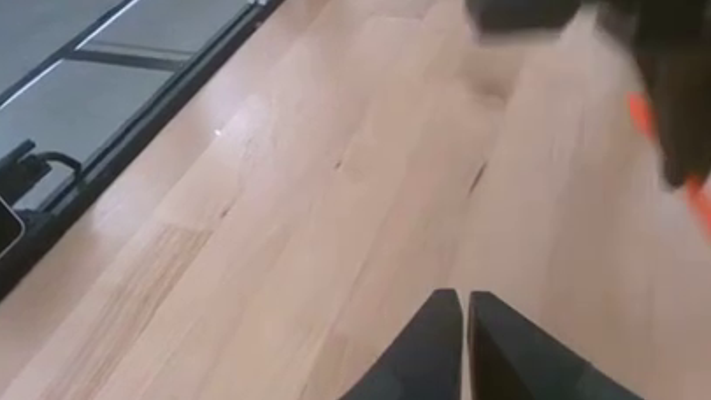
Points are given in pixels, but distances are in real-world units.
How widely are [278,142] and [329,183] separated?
0.059m

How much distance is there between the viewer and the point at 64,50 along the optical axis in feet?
8.041

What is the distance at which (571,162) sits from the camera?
13.36 inches

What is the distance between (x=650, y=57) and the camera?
0.224 meters

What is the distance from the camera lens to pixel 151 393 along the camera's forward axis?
26.8 cm

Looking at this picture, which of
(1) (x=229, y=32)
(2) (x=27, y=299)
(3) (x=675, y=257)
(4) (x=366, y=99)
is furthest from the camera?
(1) (x=229, y=32)

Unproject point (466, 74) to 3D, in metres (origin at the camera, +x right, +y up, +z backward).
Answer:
(0.082, 0.092, -0.425)

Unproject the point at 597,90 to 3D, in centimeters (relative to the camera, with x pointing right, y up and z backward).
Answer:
(16.8, 7.6, -38.7)

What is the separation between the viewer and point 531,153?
350mm

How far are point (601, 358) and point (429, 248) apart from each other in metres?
0.105

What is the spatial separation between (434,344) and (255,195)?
0.288m

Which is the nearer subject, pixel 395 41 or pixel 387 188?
pixel 387 188

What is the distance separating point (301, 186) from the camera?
36.0 centimetres

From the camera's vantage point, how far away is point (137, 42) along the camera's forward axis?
2.415 meters

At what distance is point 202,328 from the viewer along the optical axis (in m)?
0.291

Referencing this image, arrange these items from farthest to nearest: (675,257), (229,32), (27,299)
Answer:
1. (229,32)
2. (27,299)
3. (675,257)

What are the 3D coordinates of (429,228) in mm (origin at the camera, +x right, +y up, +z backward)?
(42, -16, -317)

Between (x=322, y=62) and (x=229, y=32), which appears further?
(x=229, y=32)

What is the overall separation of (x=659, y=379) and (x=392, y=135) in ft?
0.725

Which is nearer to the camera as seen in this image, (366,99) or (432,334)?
(432,334)

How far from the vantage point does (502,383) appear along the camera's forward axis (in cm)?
7.9

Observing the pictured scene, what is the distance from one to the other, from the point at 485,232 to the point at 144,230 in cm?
20.1

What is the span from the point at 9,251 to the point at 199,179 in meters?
0.111
